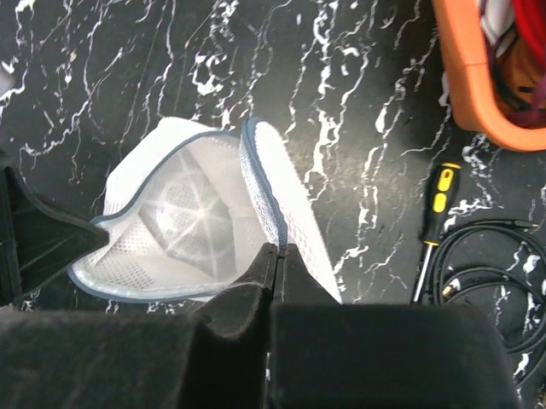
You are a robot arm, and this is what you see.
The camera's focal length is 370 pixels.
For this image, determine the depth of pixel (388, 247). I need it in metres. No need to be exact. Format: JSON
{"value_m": 0.38}

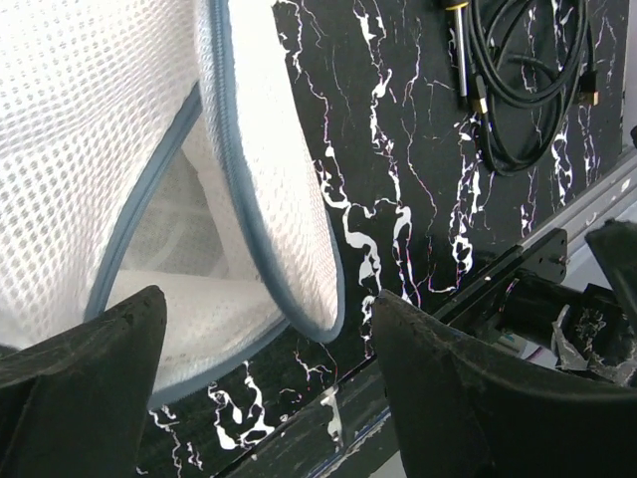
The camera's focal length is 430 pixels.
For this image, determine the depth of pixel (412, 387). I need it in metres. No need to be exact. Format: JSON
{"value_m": 0.11}

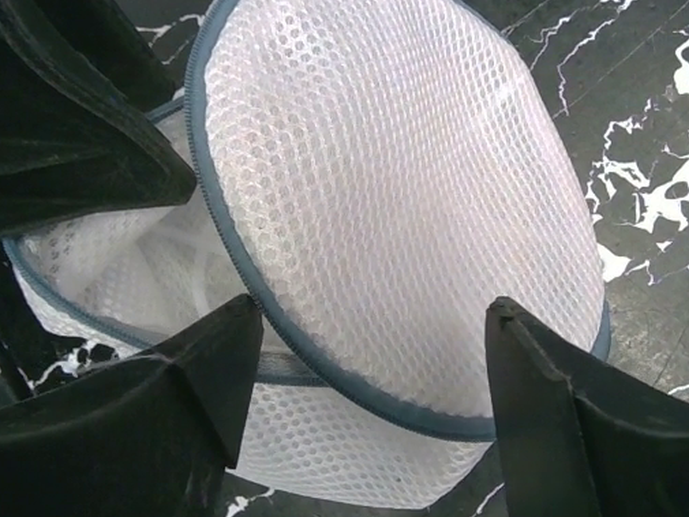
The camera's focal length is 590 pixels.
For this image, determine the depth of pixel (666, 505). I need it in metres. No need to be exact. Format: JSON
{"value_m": 0.05}

